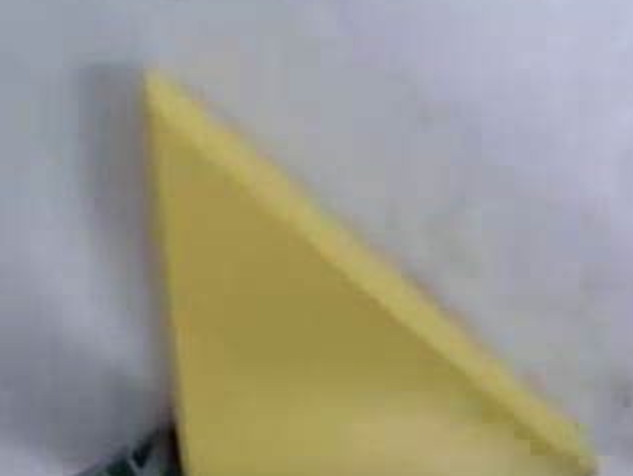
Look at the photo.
I'd like the distance from the camera to point <166, 71>.
A. 166mm
B. 91mm
=> B
In this picture, how far from the camera is point <17, 37>?
A. 88mm
B. 29mm
C. 42mm
D. 61mm
=> A
what depth is point <537, 255> at
A. 103mm
B. 52mm
=> A
Compare the depth of point <321, 115> and point <444, 474>; which is closer to the camera?
A. point <321, 115>
B. point <444, 474>
=> A
Please give distance of point <166, 71> from point <553, 224>.
A. 45mm
B. 160mm
C. 84mm
=> A
